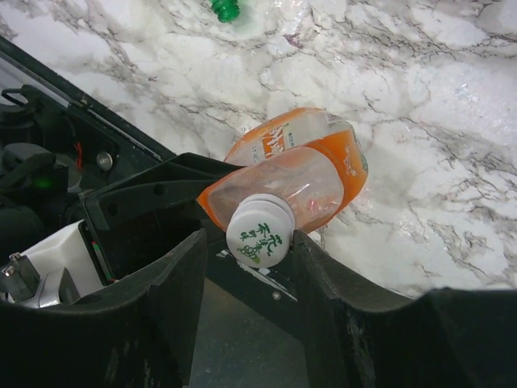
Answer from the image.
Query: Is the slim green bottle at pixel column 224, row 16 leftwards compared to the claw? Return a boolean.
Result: True
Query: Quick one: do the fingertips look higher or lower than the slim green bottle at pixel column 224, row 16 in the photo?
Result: Lower.
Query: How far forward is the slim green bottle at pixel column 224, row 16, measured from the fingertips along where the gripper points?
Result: About 30.4 cm.
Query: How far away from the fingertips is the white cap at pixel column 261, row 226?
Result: About 1.2 cm.
